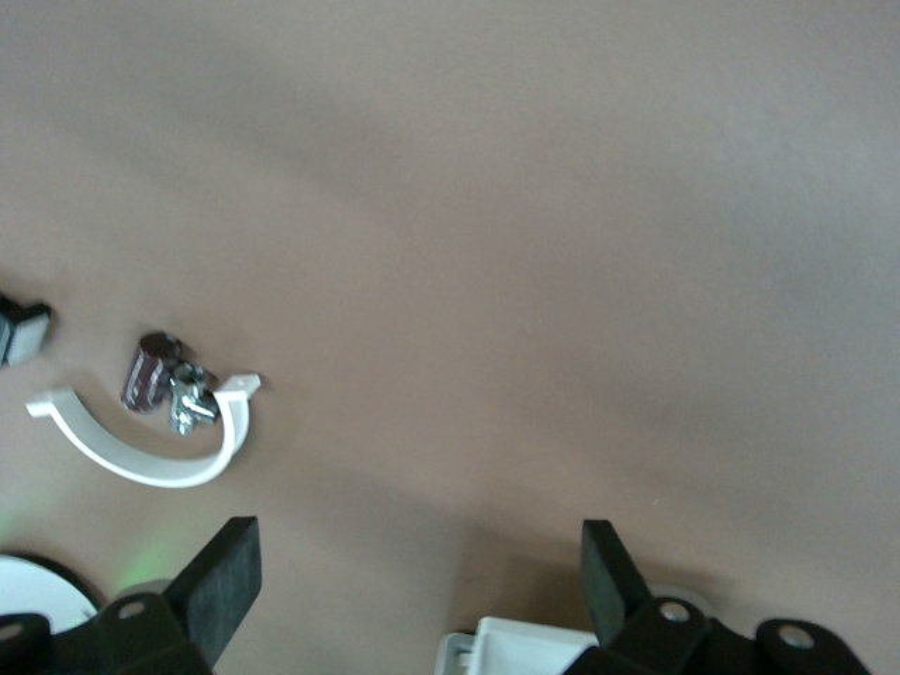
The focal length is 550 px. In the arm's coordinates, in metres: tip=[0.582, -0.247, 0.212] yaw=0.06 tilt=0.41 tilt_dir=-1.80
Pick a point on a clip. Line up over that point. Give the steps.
Clip: at (132, 456)
Where the gripper would land: (477, 283)
Offset right in the picture ≈ -0.299 m
Offset up in the picture ≈ -0.166 m
Picture right, in the arm's axes = (cos(yaw), sin(yaw)) = (cos(0.06), sin(0.06)) = (0.998, 0.060)
Picture up, in the arm's axes = (-sin(yaw), cos(yaw)) = (-0.060, 0.998)
Move = offset right · picture right + offset up · picture up = -0.299 · (0.998, 0.060) + (-0.166) · (-0.060, 0.998) = (-0.288, -0.184) m
Target = tip + move = (0.582, -0.247) + (-0.288, -0.184) = (0.294, -0.431) m
Length of the move = √((-0.288)² + (-0.184)²) = 0.342 m
Already lined up (within 0.02 m)? 0.342 ≥ 0.02, so no
